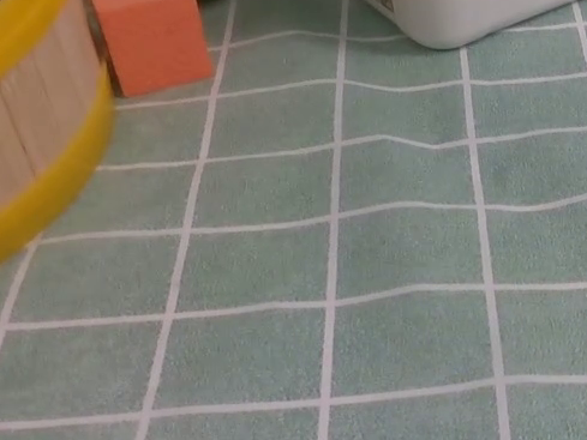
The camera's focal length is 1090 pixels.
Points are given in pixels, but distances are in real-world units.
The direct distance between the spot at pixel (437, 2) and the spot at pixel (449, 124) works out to 50 mm.
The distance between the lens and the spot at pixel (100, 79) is 411 mm.
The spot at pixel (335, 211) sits 360 mm from the camera.
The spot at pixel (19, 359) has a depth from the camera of 328 mm.
